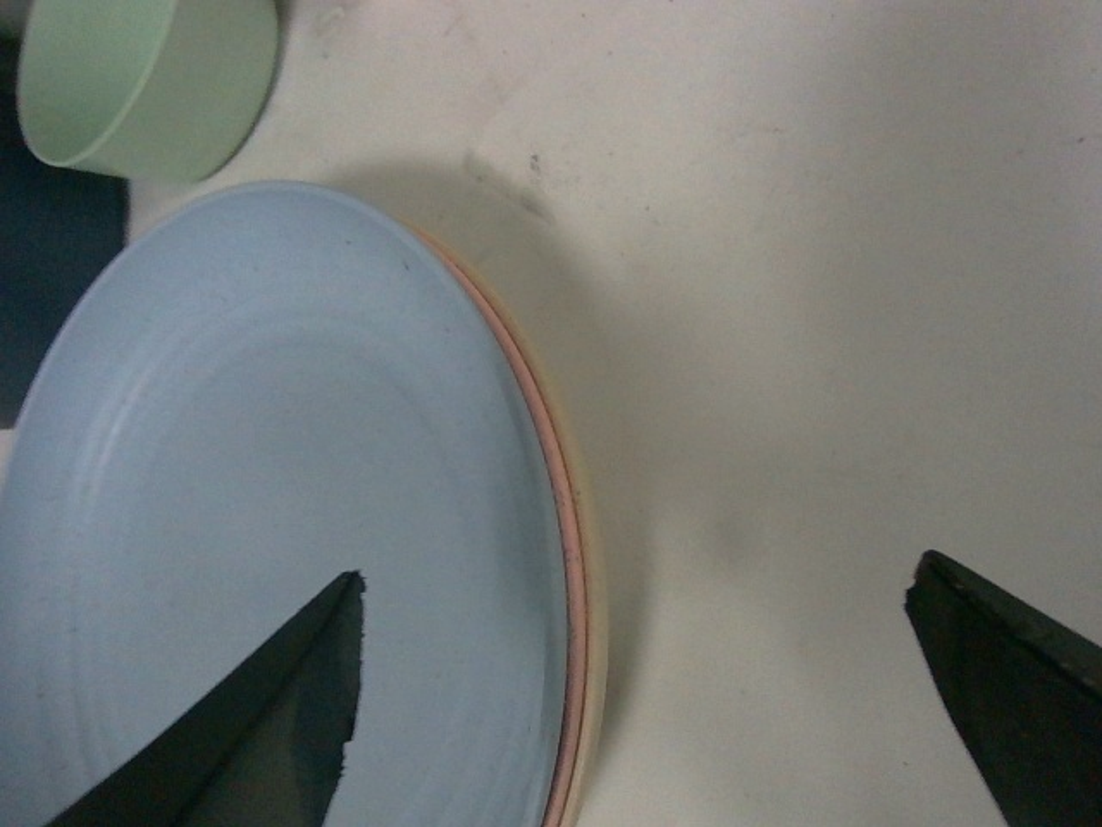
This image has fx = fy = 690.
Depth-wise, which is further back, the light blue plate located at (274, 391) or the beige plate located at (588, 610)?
the light blue plate
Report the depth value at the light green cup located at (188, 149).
around 246 mm
